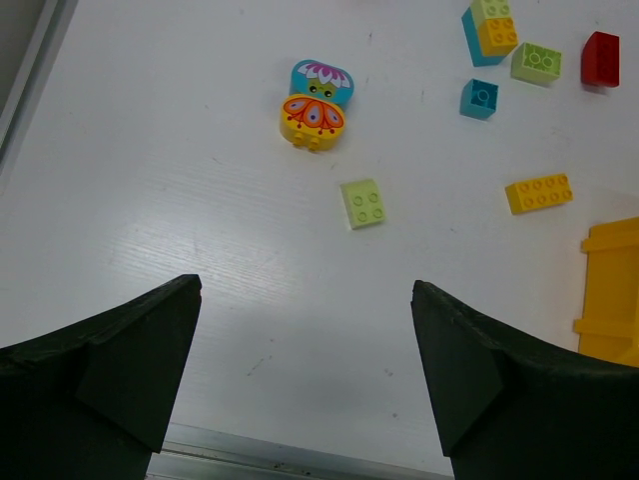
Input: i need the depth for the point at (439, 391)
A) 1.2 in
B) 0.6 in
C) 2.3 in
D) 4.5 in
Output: D)
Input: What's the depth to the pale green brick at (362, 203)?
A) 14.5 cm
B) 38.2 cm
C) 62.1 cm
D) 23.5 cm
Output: B)
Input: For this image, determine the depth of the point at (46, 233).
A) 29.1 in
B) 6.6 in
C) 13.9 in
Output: C)
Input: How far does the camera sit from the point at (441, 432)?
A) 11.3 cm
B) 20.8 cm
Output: A)
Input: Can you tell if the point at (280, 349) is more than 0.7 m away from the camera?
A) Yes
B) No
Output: B)
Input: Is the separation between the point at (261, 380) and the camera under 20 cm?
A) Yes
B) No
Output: B)
